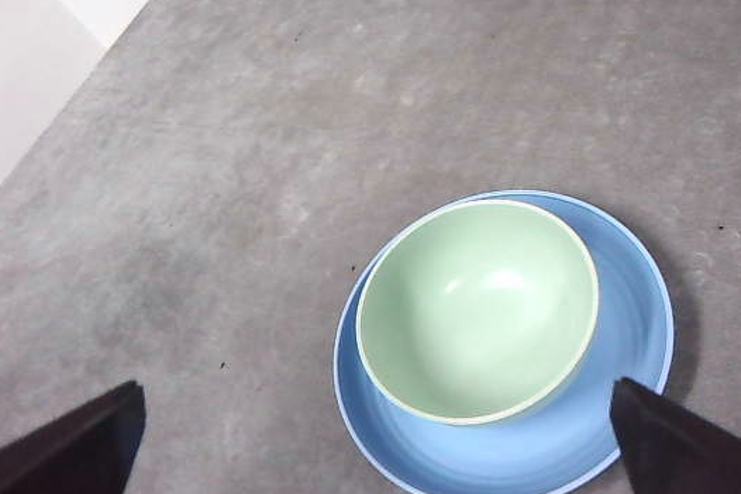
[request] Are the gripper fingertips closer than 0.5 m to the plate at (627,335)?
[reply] yes
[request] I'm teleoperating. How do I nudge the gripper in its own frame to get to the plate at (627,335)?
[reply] right by 0.139 m / down by 0.102 m / forward by 0.209 m
